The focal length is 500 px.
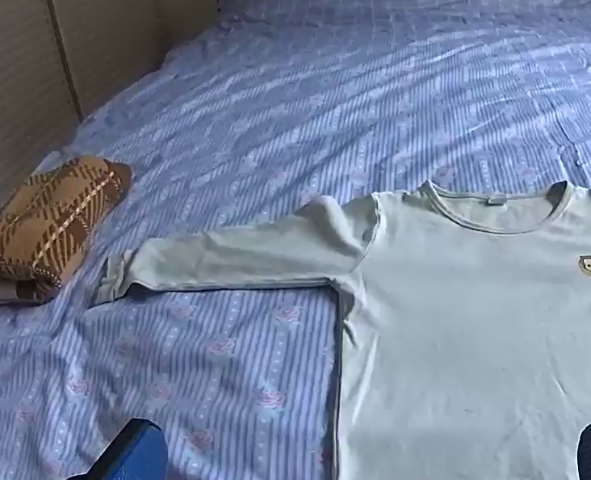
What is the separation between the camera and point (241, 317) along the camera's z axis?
450 millimetres

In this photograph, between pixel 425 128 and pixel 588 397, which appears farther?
pixel 425 128

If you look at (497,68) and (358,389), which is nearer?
(358,389)

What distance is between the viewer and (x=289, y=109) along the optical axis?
0.788 meters

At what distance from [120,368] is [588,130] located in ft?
2.223

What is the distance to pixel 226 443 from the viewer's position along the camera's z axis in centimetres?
35.3

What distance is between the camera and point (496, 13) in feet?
4.232

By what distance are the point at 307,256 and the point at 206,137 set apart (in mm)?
355

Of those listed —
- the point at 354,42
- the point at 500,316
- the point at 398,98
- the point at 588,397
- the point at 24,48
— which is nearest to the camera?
the point at 588,397

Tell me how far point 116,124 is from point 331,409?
2.498 ft

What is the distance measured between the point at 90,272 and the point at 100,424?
202 mm

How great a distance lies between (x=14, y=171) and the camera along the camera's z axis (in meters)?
1.435

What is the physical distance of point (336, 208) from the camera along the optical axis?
0.531 m

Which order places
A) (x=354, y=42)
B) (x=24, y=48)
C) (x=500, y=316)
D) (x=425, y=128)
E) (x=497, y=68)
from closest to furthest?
(x=500, y=316)
(x=425, y=128)
(x=497, y=68)
(x=354, y=42)
(x=24, y=48)

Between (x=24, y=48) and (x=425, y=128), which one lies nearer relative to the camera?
(x=425, y=128)

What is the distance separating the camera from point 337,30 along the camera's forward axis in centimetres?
123.9

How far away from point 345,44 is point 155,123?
0.501 metres

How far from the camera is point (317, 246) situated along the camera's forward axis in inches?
19.77

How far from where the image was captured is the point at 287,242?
0.516 m

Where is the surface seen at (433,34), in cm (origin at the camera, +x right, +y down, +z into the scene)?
(31.0, -49.5, 107.6)

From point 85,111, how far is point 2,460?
66.52 inches

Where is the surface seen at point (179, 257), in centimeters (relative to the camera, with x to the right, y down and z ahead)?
(-12.6, 1.7, 53.0)

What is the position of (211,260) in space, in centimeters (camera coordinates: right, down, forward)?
(-8.7, 2.0, 51.1)
